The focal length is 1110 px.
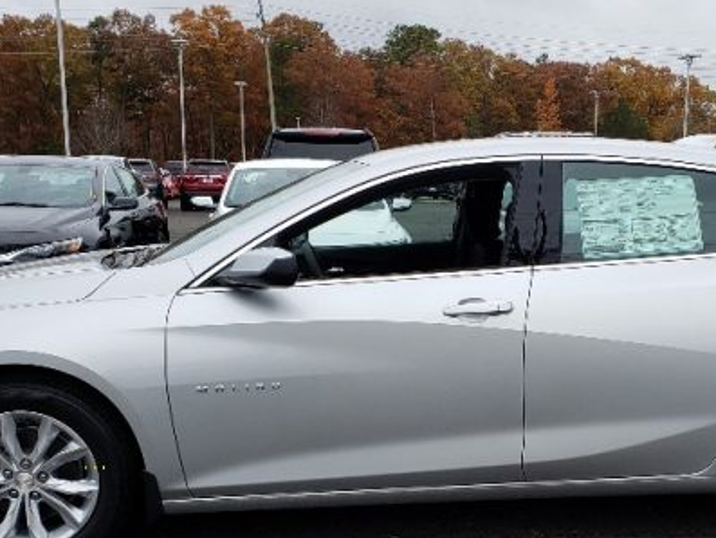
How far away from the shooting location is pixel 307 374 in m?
4.04

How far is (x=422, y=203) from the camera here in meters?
4.31

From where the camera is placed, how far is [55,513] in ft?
13.7

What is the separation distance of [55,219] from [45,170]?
159 centimetres

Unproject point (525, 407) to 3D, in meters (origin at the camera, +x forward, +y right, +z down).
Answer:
(4.07, 0.63, 0.51)

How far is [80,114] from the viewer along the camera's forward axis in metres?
82.8

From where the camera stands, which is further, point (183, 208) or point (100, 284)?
point (183, 208)

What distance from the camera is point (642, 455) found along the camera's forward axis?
4142 millimetres

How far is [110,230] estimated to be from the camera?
10826 mm

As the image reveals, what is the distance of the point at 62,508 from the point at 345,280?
134 cm

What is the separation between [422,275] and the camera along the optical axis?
420 cm

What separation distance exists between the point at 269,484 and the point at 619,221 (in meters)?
1.69

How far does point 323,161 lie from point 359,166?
8.72 metres

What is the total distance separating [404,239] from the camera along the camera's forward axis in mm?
4315

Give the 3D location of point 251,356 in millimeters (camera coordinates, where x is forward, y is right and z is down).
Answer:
(4055, -385, 320)

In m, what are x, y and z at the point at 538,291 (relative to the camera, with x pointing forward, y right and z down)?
(4.13, 0.68, 0.08)

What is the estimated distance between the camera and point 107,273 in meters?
4.43

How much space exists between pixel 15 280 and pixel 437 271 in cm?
168

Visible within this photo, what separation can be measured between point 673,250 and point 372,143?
10740 millimetres

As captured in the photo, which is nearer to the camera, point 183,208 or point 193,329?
point 193,329

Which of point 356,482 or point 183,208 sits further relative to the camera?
point 183,208
